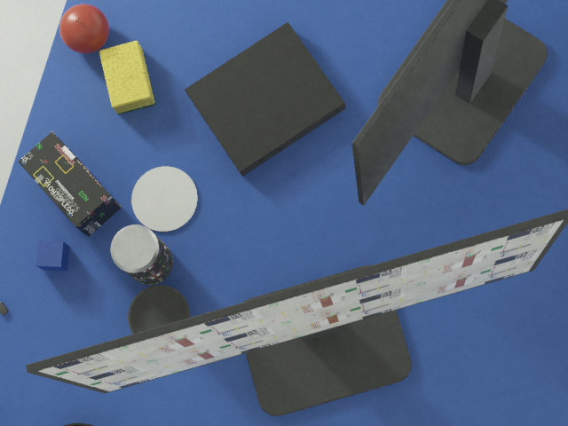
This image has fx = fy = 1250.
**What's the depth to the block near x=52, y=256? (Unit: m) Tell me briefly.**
The depth is 1.78 metres.

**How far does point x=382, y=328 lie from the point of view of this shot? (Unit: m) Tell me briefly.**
Point x=382, y=328 sits about 1.75 metres away.

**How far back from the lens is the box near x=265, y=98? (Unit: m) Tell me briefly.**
Its depth is about 1.81 metres.

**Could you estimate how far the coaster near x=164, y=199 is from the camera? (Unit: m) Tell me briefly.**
Depth: 1.82 metres.

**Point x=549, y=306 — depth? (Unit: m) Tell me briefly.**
1.74 metres, roughly.

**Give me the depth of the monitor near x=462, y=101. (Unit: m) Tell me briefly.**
I'd say 1.80 metres.

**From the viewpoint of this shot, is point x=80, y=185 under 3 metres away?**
Yes.

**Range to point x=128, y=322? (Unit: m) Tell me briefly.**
Around 1.77 metres.

